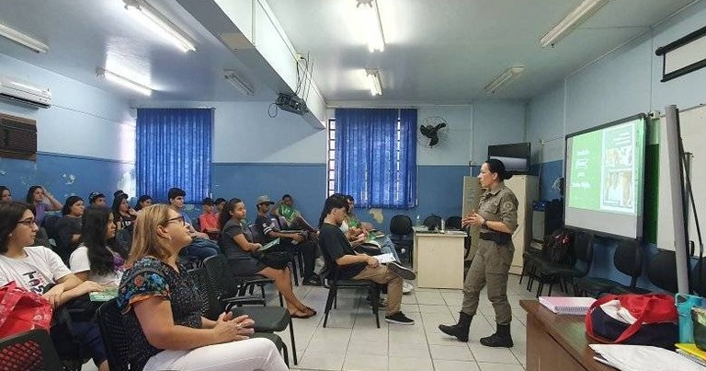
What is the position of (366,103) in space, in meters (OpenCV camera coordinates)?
(0.24, -1.59, 8.12)

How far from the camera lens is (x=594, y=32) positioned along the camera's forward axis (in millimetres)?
4623

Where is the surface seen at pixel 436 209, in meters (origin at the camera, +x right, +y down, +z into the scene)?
(1.58, 0.47, 8.08)

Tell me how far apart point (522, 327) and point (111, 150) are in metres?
7.22

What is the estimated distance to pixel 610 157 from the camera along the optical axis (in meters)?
4.86

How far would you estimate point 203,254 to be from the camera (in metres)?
5.31

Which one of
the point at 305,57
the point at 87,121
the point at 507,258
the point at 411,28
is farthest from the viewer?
the point at 87,121

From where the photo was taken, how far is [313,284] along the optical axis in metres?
5.88

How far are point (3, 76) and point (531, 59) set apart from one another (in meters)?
6.74

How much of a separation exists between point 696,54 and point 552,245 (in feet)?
8.43

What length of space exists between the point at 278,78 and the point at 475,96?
4.49 meters

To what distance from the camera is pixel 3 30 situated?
415cm

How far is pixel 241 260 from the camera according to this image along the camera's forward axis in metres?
4.19

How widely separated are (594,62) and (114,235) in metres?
5.89

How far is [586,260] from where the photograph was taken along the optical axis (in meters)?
4.96

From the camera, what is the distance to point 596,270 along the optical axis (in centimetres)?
539

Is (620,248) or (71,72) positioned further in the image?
(71,72)

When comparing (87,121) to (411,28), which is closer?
(411,28)

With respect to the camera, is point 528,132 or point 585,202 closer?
point 585,202

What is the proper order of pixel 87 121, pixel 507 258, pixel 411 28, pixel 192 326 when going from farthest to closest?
pixel 87 121, pixel 411 28, pixel 507 258, pixel 192 326

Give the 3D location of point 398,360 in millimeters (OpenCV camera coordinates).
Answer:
(355, 1398, 3315)

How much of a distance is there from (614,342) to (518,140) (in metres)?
6.81

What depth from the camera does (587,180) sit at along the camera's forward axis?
5.33 m
